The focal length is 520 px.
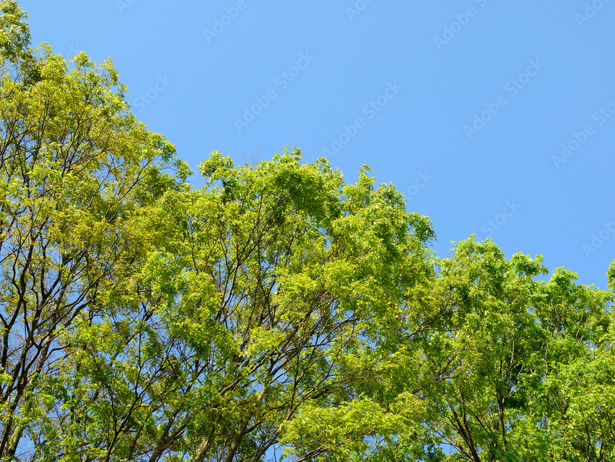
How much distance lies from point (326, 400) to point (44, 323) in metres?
6.09

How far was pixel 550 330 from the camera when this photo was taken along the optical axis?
50.8ft

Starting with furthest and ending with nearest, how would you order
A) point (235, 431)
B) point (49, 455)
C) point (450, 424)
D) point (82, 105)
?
point (450, 424)
point (82, 105)
point (235, 431)
point (49, 455)

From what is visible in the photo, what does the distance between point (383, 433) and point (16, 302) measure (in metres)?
8.58

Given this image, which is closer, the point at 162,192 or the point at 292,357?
the point at 292,357

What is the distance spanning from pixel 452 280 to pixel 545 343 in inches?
169

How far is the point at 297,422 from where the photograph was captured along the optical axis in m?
8.32

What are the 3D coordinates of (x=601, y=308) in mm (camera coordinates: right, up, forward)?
(8805, -2321, 15545)

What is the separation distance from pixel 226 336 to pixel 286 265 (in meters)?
2.78

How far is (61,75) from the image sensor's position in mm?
12089

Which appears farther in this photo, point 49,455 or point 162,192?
point 162,192

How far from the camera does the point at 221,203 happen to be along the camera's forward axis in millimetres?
11141

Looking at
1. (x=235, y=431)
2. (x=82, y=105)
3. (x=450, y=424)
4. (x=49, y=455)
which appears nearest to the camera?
(x=49, y=455)

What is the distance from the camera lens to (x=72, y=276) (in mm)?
11095

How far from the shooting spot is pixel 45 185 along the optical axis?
36.7 feet

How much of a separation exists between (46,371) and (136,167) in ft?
16.5

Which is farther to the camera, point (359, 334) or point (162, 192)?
point (162, 192)

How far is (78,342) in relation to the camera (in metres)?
8.38

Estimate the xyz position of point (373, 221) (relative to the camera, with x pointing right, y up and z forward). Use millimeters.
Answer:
(1420, 191, 11147)

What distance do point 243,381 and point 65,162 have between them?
6433mm

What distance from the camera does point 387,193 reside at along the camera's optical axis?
505 inches

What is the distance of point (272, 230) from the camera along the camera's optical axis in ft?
37.1

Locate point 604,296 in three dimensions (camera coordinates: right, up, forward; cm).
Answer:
(891, -195, 1554)
